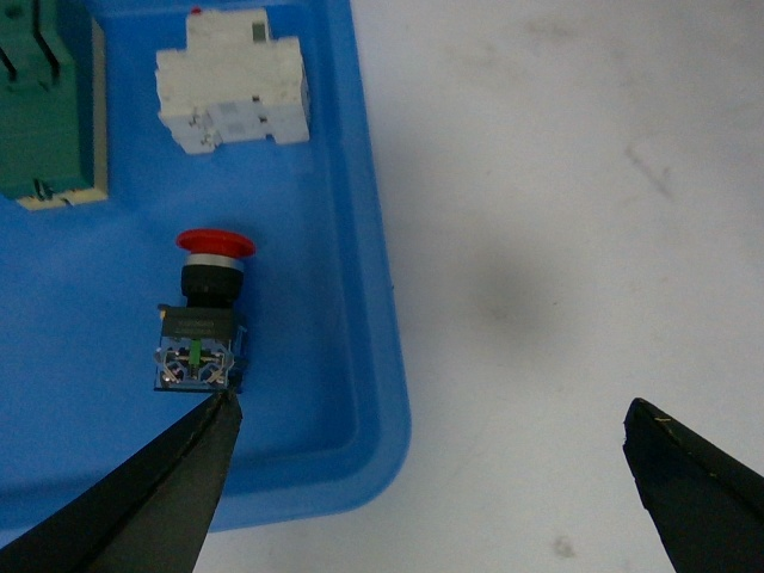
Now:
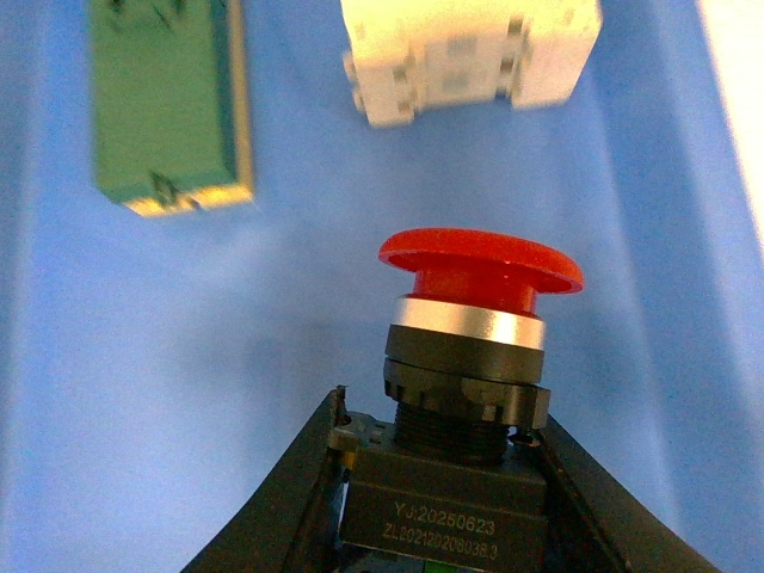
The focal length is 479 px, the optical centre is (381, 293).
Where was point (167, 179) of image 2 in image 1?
[45, 184]
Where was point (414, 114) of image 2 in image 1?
[215, 147]
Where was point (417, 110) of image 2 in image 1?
[216, 145]
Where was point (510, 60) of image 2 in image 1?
[264, 117]
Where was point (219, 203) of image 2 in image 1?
[83, 201]
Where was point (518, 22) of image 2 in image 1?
[257, 96]
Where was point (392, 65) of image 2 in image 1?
[186, 119]
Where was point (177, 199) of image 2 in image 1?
[53, 198]
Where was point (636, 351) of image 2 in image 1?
[340, 284]
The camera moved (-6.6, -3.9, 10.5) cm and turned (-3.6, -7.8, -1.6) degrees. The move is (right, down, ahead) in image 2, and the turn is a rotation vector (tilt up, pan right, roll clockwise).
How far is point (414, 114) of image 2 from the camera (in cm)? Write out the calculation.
In image 1: (215, 147)
Lens distortion: small
Without the rotation = (215, 147) rotated by (3.6, 7.8, 1.6) degrees = (287, 116)
Shift in x = 287 - 414 = -127 px
Pixels from centre = 287 - 381 = -94 px
Depth = (focal length · move right - pixels from centre · move ahead) / shift = (479 · (-6.6) - (-94) · 10.5) / (-127) = (-3161.4 - (-987)) / (-127) = -2174.4 / (-127) = 17.1 cm
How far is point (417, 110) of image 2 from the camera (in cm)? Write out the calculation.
In image 1: (216, 145)
Lens distortion: small
Without the rotation = (216, 145) rotated by (3.6, 7.8, 1.6) degrees = (288, 114)
Shift in x = 288 - 417 = -129 px
Pixels from centre = 288 - 381 = -93 px
Depth = (focal length · move right - pixels from centre · move ahead) / shift = (479 · (-6.6) - (-93) · 10.5) / (-129) = (-3161.4 - (-976.5)) / (-129) = -2184.9 / (-129) = 16.9 cm
